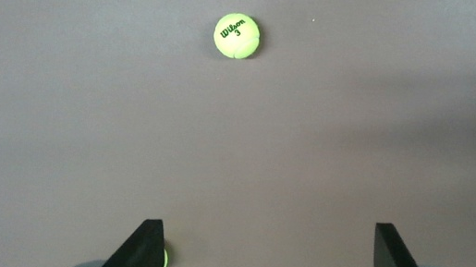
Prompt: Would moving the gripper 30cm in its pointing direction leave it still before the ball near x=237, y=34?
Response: yes

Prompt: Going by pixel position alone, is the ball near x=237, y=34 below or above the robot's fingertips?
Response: above

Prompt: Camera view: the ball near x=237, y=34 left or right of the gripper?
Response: left

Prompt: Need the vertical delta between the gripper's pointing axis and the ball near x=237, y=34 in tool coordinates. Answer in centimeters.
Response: up 14

